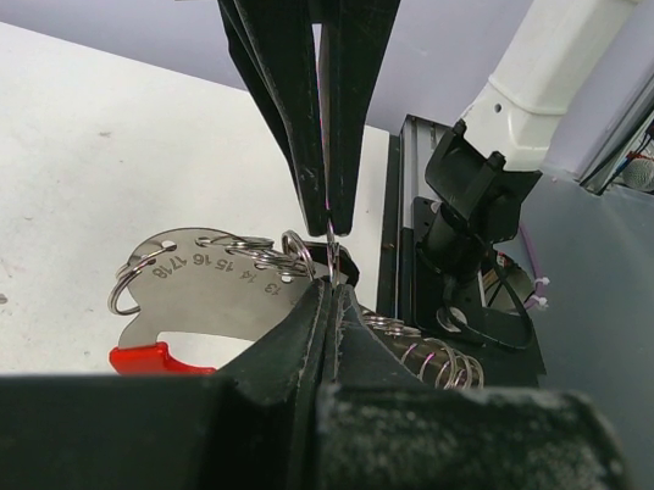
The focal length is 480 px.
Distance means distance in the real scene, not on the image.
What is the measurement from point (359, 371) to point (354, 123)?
7.6 cm

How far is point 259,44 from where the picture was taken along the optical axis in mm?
118

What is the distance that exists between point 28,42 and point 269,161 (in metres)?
0.367

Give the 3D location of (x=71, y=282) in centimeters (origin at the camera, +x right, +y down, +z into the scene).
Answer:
(-20.0, 2.9, 38.3)

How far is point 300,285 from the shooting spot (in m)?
0.156

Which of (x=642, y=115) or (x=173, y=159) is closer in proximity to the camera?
(x=173, y=159)

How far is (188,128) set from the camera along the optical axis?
569mm

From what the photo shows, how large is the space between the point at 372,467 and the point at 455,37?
27.16 inches

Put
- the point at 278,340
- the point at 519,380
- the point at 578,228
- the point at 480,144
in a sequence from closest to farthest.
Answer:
the point at 278,340 → the point at 480,144 → the point at 519,380 → the point at 578,228

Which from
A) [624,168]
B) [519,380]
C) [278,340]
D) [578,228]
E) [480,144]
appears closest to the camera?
[278,340]

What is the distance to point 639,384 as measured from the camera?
1.438 ft

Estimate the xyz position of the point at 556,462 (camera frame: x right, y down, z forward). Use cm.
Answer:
(1.5, 1.4, 3.0)

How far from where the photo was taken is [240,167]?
0.538 m

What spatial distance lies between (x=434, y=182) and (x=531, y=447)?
1.333 feet

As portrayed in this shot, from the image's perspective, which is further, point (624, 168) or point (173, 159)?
point (624, 168)

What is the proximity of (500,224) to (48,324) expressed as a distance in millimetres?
362

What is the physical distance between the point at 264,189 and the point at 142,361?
35.4 cm

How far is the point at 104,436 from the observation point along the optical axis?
32 mm

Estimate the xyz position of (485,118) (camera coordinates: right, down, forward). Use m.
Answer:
(0.125, -0.100, 0.373)

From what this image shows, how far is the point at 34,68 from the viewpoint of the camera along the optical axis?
58.6cm

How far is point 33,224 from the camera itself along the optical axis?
1.363 feet

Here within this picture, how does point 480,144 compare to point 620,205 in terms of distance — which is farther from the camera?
point 620,205

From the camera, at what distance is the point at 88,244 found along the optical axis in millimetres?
413
